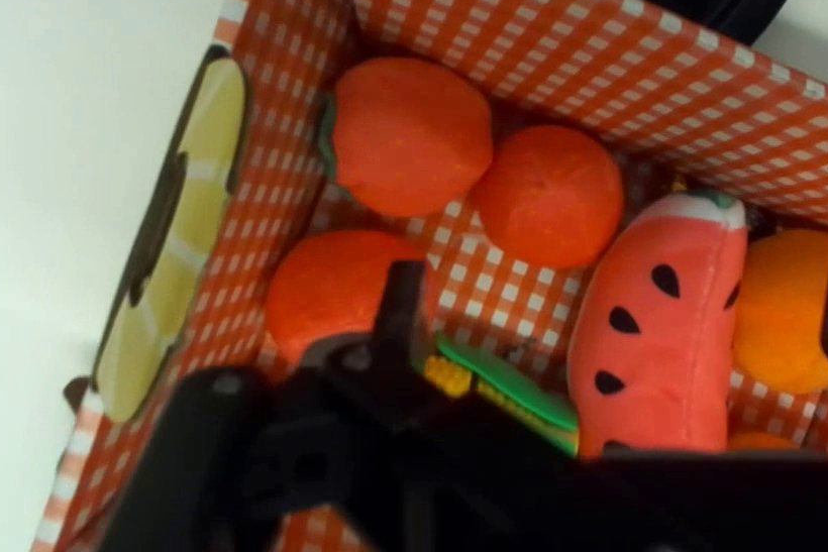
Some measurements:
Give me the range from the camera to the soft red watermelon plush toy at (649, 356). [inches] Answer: The distance from the camera to the soft red watermelon plush toy at (649, 356) is 9.4 inches.
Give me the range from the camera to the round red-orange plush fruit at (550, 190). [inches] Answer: The distance from the camera to the round red-orange plush fruit at (550, 190) is 9.2 inches.
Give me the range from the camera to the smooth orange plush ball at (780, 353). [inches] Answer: The distance from the camera to the smooth orange plush ball at (780, 353) is 10.0 inches.
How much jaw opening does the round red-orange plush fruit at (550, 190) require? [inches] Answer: In reality, the round red-orange plush fruit at (550, 190) is 1.8 inches wide.
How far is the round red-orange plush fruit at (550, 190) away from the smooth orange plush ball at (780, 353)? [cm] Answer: The straight-line distance between the round red-orange plush fruit at (550, 190) and the smooth orange plush ball at (780, 353) is 10.0 centimetres.
